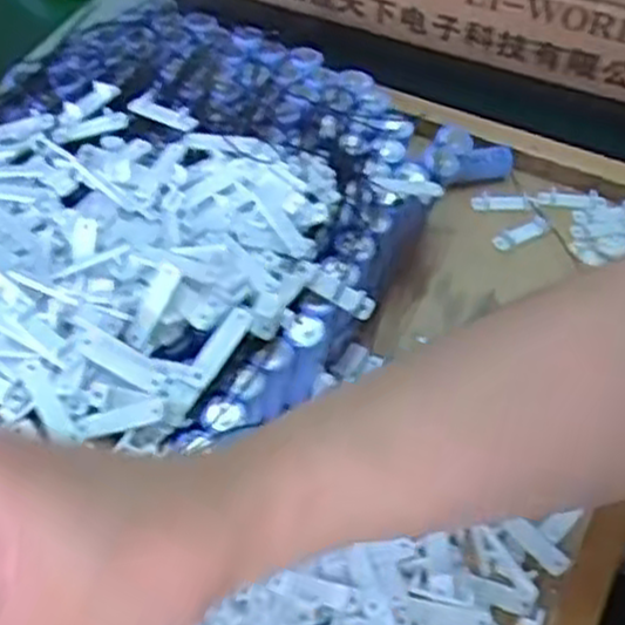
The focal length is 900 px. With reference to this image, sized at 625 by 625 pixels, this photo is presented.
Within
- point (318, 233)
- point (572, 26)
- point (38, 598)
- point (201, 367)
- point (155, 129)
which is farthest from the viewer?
point (572, 26)

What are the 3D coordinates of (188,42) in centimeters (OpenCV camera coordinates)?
(-7.2, -15.7, 52.2)

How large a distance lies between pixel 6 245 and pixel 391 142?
0.652 ft

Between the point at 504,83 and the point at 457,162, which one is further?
the point at 504,83

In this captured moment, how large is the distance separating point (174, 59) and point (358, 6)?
0.152 metres

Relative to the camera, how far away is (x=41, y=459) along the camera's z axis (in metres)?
0.242

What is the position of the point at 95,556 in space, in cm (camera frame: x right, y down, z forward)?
(-5.5, 6.2, 22.6)

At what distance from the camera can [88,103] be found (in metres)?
0.464

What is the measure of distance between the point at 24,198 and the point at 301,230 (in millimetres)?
131

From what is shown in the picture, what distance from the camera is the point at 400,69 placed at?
58.7cm

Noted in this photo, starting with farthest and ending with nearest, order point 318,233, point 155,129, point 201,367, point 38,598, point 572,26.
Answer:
point 572,26
point 155,129
point 318,233
point 201,367
point 38,598

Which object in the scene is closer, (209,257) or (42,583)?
(42,583)

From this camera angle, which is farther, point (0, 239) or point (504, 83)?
point (504, 83)

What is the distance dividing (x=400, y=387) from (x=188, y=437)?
0.096 m

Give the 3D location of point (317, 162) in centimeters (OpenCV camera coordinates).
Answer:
(0.2, -7.2, 43.6)

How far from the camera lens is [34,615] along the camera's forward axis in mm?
225

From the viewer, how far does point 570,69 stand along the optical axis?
56.5cm

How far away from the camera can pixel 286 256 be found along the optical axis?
1.278ft

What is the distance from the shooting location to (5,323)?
35.0 centimetres

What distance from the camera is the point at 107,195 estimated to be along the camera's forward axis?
41.1cm

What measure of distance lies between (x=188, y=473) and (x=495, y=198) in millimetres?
323

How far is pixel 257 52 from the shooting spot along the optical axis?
0.515 m

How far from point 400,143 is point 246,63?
0.353 feet
